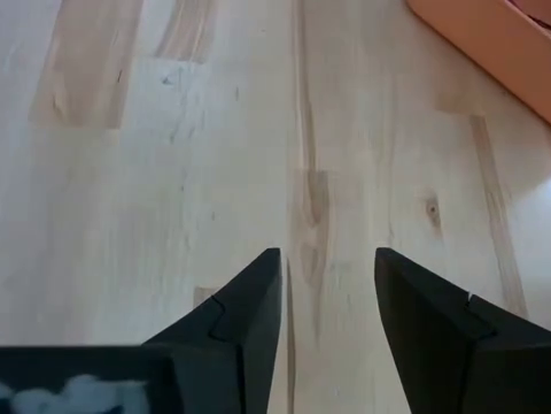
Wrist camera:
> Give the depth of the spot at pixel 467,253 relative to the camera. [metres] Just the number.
0.200
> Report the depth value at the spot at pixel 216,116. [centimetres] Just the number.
20.8
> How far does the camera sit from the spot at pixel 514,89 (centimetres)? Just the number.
23.6
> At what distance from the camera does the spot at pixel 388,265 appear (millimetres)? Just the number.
100
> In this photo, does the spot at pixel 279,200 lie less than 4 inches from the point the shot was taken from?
No
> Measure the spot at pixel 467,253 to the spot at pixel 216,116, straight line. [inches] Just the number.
6.2
